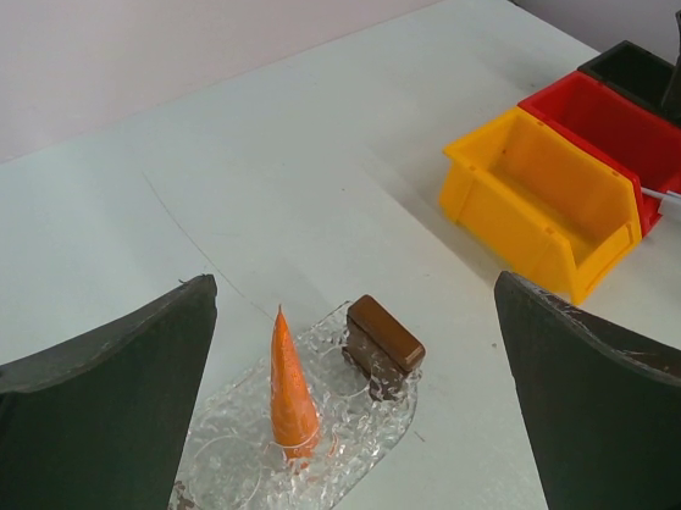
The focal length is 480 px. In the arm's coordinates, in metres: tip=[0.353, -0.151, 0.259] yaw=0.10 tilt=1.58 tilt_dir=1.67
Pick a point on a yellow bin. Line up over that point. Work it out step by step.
Yellow bin: at (525, 220)
Spot straight below the gripper: (335, 466)
Offset right in the picture ≈ 0.155 m
Offset up in the picture ≈ 0.180 m
Picture right, in the arm's axes = (cos(yaw), sin(yaw)) = (cos(0.10), sin(0.10)) = (0.995, 0.100)
Picture up, in the arm's axes = (-sin(yaw), cos(yaw)) = (-0.100, 0.995)
Move = offset right × picture right + offset up × picture up = 0.155 × (0.995, 0.100) + 0.180 × (-0.100, 0.995) = (0.136, 0.195) m
New position = tip + move = (0.353, -0.151) + (0.136, 0.195) = (0.489, 0.044) m
Length of the move = √(0.136² + 0.195²) = 0.238 m
Already lined up (within 0.02 m)? 0.238 ≥ 0.02, so no
